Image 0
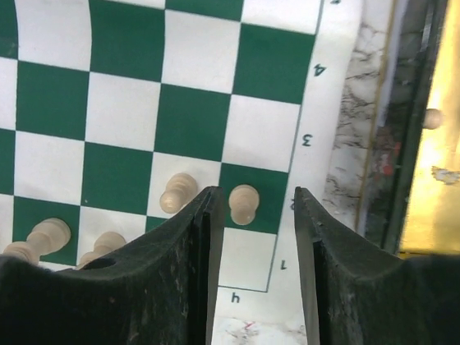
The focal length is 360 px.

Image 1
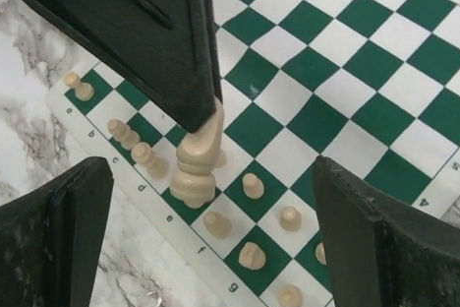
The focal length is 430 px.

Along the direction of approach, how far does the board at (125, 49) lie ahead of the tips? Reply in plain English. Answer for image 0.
7.4 centimetres from the fingertips.
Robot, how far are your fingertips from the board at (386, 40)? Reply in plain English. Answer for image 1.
The gap is 27.5 centimetres.
